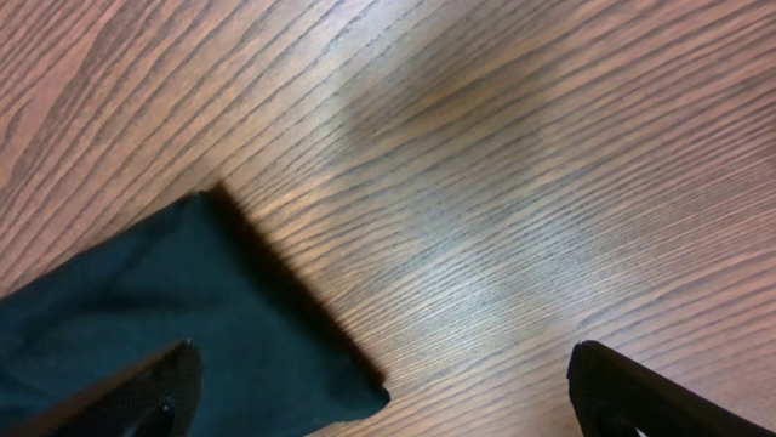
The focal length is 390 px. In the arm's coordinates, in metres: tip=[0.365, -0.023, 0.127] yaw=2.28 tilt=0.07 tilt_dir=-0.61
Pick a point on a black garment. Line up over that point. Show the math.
Black garment: at (146, 316)
Spot straight below the gripper: (403, 174)
Gap right in the picture ≈ -0.177 m
Gap up in the picture ≈ -0.106 m
Picture right, in the arm's axes = (cos(yaw), sin(yaw)) = (cos(2.28), sin(2.28)) = (-0.651, 0.759)
Picture up, in the arm's axes = (-sin(yaw), cos(yaw)) = (-0.759, -0.651)
Move = gap right × picture right + gap up × picture up = -0.177 × (-0.651, 0.759) + (-0.106) × (-0.759, -0.651) = (0.196, -0.065) m
Goal = tip + move = (0.365, -0.023) + (0.196, -0.065) = (0.561, -0.088) m
Distance to move = √(0.196² + (-0.065)²) = 0.206 m
Already lined up (within 0.02 m)? 0.206 ≥ 0.02, so no
